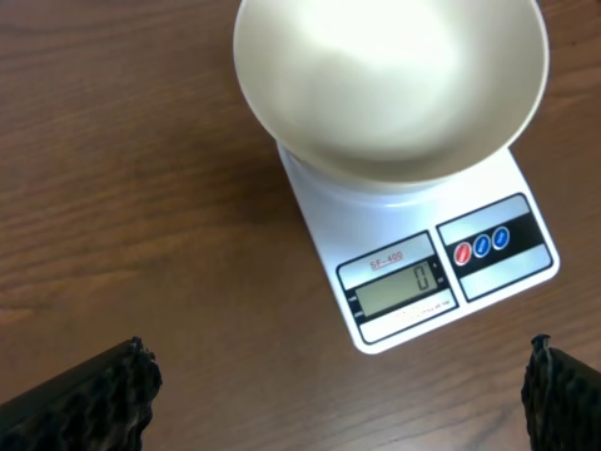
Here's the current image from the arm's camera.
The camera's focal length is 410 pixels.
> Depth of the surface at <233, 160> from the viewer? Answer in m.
0.312 m
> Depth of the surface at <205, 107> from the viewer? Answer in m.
0.325 m
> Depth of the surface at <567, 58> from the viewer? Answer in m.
0.310 m
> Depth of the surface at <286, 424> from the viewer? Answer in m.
0.264 m
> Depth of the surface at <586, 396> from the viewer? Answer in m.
0.072 m
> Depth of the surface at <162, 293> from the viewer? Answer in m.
0.292 m
